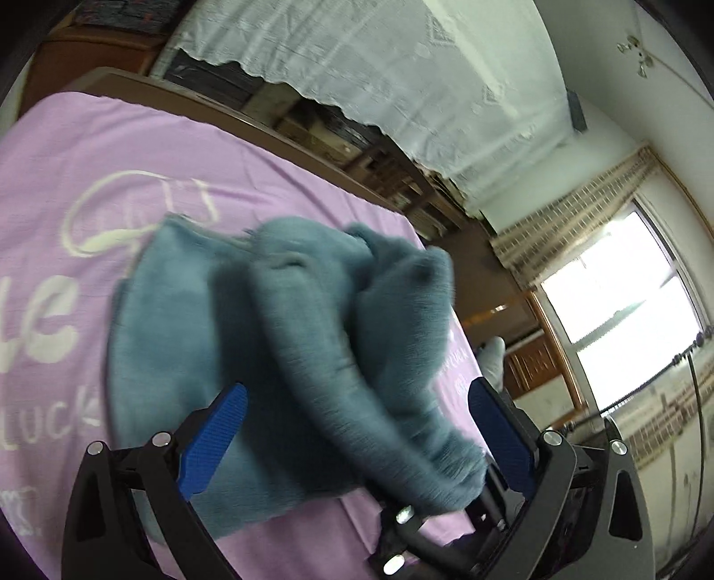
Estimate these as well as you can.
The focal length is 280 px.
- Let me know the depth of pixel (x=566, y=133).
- 113.5 cm
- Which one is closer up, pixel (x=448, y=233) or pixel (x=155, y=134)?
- pixel (x=155, y=134)
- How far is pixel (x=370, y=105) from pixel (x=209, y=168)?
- 93.7 cm
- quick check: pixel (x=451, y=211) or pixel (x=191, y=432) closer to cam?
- pixel (x=191, y=432)
